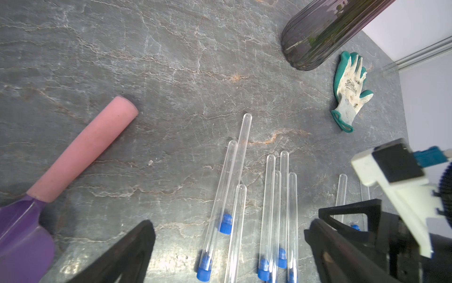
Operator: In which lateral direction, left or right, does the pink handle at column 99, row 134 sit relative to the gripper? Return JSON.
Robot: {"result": "left"}
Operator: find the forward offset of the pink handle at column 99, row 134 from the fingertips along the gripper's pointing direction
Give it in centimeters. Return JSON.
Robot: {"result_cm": 7.2}
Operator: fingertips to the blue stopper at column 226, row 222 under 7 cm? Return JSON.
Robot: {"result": false}
